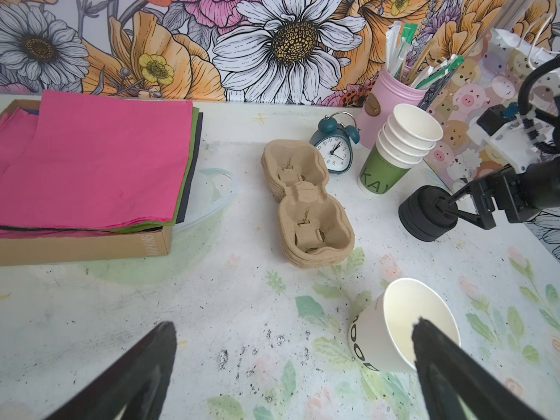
The gripper is, relative to the white paper cup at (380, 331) in this image, on the left.
The way the alarm clock must go, vertically in the frame, to land at the white paper cup is down.
Pushing the white paper cup to the brown cardboard cup carrier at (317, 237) moves it, in depth from the camera, farther
The position of the alarm clock at (332, 138), relative to the brown cardboard cup carrier at (317, 237) in the camera's left/right, up/down and forward/back directions, is 33 mm right, 161 mm up and 72 mm forward.
